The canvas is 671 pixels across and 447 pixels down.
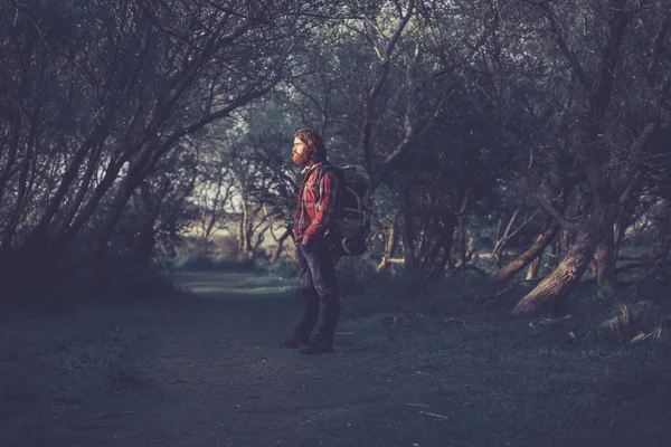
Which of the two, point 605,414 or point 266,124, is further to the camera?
point 266,124

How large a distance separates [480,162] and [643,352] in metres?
6.87

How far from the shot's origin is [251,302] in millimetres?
14781

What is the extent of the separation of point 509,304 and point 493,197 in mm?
3370

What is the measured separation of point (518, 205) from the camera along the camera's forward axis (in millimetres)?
16922

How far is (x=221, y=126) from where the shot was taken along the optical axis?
1118 inches

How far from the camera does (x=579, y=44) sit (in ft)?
39.0

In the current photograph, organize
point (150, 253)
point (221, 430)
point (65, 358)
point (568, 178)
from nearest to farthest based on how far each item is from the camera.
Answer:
point (221, 430) → point (65, 358) → point (568, 178) → point (150, 253)

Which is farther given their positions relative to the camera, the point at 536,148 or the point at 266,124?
the point at 266,124

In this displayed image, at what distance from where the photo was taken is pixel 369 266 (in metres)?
15.6

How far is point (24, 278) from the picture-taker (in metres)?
10.9

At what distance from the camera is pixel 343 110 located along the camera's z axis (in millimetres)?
14664

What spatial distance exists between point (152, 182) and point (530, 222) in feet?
28.7

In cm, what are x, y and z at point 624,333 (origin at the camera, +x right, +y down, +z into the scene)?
(300, 114, 822)

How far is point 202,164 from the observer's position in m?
25.3

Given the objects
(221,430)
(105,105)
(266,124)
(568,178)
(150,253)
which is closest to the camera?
(221,430)

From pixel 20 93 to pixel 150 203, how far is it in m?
8.30

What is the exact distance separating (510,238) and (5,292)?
36.2 feet

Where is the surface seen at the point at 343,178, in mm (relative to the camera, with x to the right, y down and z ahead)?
(85, -461, 8062)

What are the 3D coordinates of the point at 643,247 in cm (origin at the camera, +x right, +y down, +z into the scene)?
(1065, 83, 2734)

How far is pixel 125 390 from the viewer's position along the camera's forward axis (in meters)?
6.33

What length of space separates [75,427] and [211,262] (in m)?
22.9

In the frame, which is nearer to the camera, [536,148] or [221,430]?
[221,430]
